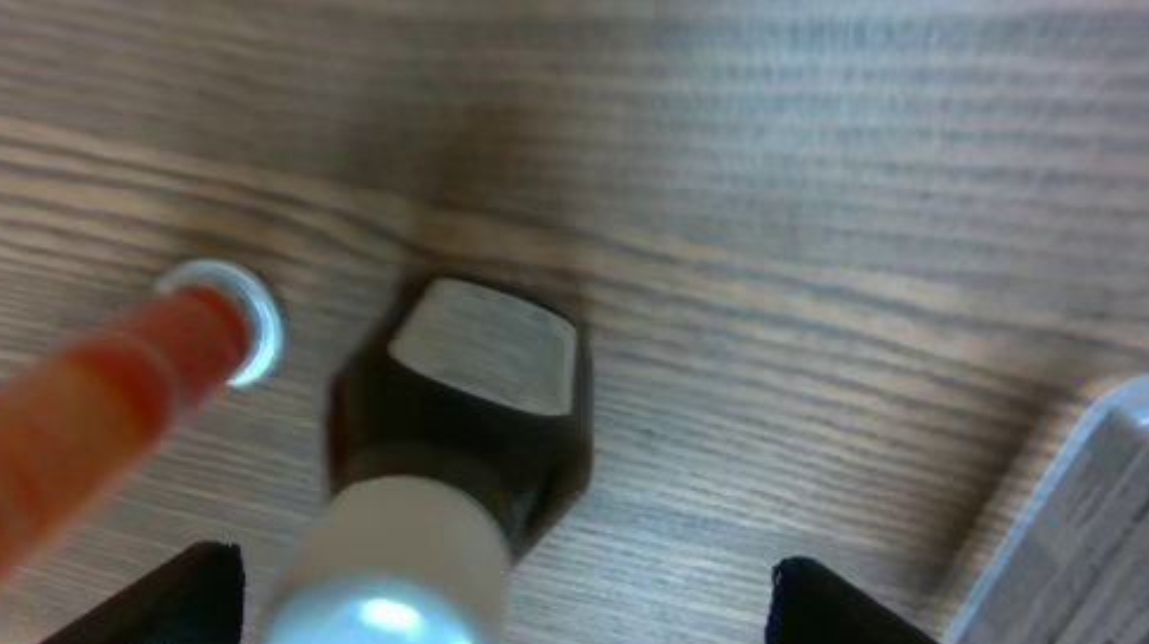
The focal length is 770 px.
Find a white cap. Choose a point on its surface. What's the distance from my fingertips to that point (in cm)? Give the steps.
Where the fingertips would meet: pixel (494, 584), depth ≈ 9.5 cm
White cap: pixel (383, 633), depth ≈ 8.7 cm
Ahead = object depth - fingertip depth = 8.7 - 9.5 = -0.8 cm
Right of the fingertips ≈ -1.3 cm
Down from the fingertips ≈ 0.3 cm
Straight-line distance = sqrt(ahead^2 + right^2 + down^2) = sqrt((-0.8)^2 + (-1.3)^2 + 0.3^2) = 1.6 cm
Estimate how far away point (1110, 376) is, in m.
0.18
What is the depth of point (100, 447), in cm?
13.4
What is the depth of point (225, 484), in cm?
22.0
